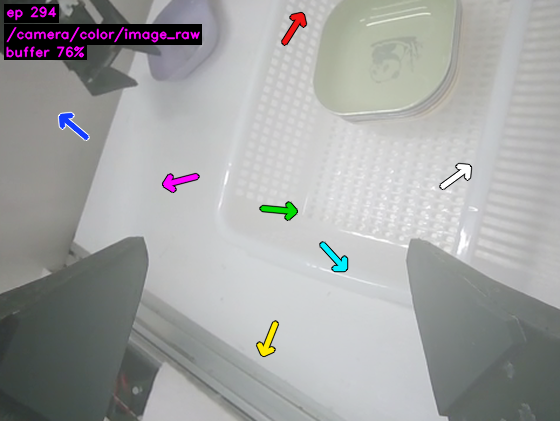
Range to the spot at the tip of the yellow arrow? 21.3 in
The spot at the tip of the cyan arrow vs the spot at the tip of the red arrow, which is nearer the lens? the spot at the tip of the cyan arrow
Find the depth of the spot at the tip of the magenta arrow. 28.1 in
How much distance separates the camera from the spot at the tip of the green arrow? 20.9 in
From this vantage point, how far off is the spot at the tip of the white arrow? 16.7 in
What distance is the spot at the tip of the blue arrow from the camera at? 33.4 in
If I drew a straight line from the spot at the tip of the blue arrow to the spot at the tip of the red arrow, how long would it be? 21.9 in
